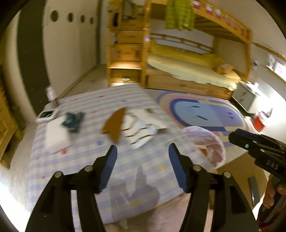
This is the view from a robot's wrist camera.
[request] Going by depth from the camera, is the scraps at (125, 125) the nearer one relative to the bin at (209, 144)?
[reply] Yes.
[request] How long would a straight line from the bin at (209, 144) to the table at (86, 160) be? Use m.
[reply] 0.592
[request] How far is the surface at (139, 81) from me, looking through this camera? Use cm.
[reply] 148.4
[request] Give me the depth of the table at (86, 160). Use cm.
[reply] 20.7
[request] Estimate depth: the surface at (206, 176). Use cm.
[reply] 6.1
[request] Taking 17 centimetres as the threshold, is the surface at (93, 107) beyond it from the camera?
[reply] Yes.
